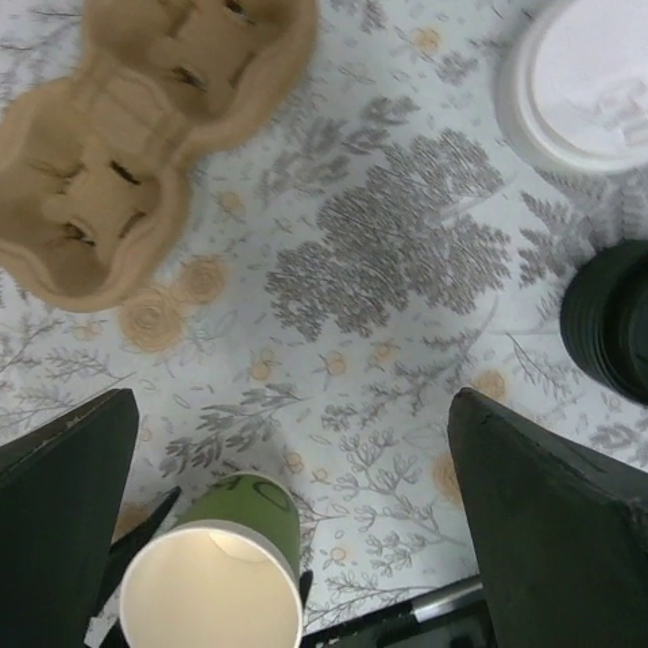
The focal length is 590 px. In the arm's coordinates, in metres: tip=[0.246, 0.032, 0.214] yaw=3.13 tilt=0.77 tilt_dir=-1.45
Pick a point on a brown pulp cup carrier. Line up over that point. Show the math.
Brown pulp cup carrier: pixel (181, 80)
Going straight down, the gripper lands at: (338, 320)
Error right in the picture ≈ -0.084 m
Error up in the picture ≈ 0.135 m
Picture right, in the arm's axes = (cos(yaw), sin(yaw)) = (cos(3.13), sin(3.13)) = (-1.000, 0.012)
Picture up, in the arm's axes = (-sin(yaw), cos(yaw)) = (-0.012, -1.000)
Move = error right × picture right + error up × picture up = -0.084 × (-1.000, 0.012) + 0.135 × (-0.012, -1.000) = (0.082, -0.136) m
Target = tip + move = (0.246, 0.032) + (0.082, -0.136) = (0.328, -0.104) m
Length of the move = √(0.082² + (-0.136)²) = 0.159 m
Lined up already (within 0.02 m)? 0.159 ≥ 0.02, so no
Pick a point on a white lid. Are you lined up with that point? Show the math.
White lid: pixel (623, 61)
Going straight down, the gripper lands at: (338, 320)
Error right in the picture ≈ 0.136 m
Error up in the picture ≈ 0.128 m
Picture right, in the arm's axes = (cos(yaw), sin(yaw)) = (cos(3.13), sin(3.13)) = (-1.000, 0.012)
Picture up, in the arm's axes = (-sin(yaw), cos(yaw)) = (-0.012, -1.000)
Move = error right × picture right + error up × picture up = 0.136 × (-1.000, 0.012) + 0.128 × (-0.012, -1.000) = (-0.138, -0.126) m
Target = tip + move = (0.246, 0.032) + (-0.138, -0.126) = (0.108, -0.094) m
Length of the move = √((-0.138)² + (-0.126)²) = 0.187 m
Lined up (within 0.02 m)? 0.187 ≥ 0.02, so no
